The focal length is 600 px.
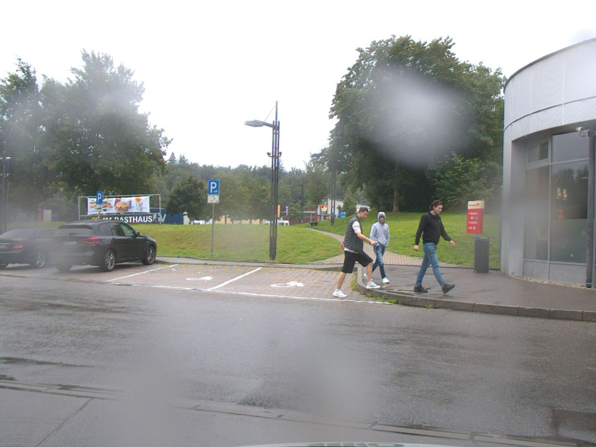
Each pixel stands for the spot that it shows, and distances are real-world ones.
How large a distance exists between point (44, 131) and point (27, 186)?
27.2 feet

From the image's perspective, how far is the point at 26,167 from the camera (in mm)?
51533

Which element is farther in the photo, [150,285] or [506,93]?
[506,93]

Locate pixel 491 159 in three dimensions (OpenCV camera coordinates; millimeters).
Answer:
(14909, -4700, 45763)

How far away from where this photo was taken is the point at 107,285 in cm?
1570

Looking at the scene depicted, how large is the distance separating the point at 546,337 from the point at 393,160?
38.3 meters

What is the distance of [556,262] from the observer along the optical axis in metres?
15.0

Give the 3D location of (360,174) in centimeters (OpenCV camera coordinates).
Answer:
(504, -379, 4867)

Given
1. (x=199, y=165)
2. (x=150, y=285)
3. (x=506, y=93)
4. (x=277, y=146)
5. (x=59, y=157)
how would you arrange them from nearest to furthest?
(x=150, y=285)
(x=506, y=93)
(x=277, y=146)
(x=199, y=165)
(x=59, y=157)

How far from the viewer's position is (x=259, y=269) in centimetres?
2024

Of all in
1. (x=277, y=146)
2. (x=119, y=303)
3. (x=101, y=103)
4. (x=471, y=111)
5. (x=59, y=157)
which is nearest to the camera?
(x=119, y=303)

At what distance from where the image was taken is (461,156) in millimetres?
44938

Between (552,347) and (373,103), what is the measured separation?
36.7 metres

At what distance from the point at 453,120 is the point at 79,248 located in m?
37.4

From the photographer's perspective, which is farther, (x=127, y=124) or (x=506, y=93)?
(x=127, y=124)

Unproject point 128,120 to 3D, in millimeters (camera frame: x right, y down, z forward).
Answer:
(-14400, -8382, 51918)

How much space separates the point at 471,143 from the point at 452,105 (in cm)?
385

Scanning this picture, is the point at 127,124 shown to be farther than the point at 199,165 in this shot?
Yes

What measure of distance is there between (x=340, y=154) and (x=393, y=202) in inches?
227

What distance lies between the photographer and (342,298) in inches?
508

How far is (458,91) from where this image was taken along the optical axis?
139 ft

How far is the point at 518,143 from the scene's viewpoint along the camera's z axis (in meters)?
16.7

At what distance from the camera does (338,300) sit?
12.4 metres
